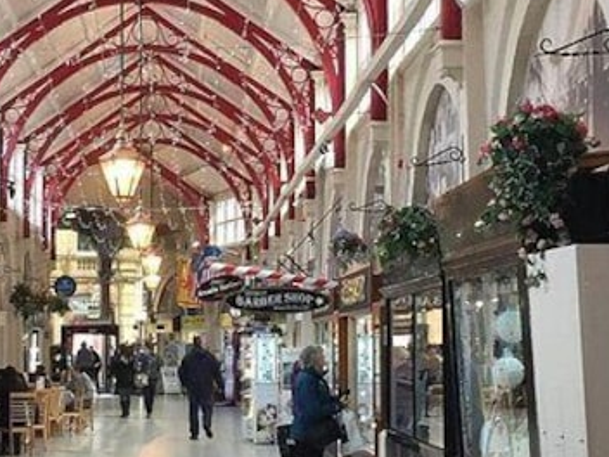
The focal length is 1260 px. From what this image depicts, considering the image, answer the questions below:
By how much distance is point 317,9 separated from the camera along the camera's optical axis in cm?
1849

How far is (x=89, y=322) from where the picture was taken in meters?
40.1

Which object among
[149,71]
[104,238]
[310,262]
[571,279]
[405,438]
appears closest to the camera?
[571,279]

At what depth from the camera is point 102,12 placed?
24.8 metres

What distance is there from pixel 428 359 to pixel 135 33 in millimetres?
16823

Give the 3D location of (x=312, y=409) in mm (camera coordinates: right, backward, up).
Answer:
(61, -10136, -1452)

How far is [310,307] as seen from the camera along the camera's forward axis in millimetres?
16394

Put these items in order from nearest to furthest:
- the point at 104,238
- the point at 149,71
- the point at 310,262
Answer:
the point at 310,262 → the point at 149,71 → the point at 104,238

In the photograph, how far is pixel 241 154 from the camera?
105ft

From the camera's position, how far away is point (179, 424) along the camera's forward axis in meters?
24.3

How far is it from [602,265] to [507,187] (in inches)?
38.7

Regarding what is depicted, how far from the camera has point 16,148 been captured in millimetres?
26626

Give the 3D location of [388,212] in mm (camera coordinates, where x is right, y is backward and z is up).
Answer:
(731, -11251, 141)

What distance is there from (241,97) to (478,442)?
2146 cm

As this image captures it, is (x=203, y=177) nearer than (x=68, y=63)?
No

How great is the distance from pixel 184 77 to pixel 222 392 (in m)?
9.83

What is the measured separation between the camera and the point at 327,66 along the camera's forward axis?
18112 mm

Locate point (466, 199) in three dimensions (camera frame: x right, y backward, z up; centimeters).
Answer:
(104, -834, 18)

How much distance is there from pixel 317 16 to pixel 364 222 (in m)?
4.06

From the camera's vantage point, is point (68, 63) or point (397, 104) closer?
point (397, 104)

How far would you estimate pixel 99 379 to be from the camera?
135 ft

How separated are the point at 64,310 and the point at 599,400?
25318 millimetres

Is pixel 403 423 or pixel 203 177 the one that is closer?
pixel 403 423
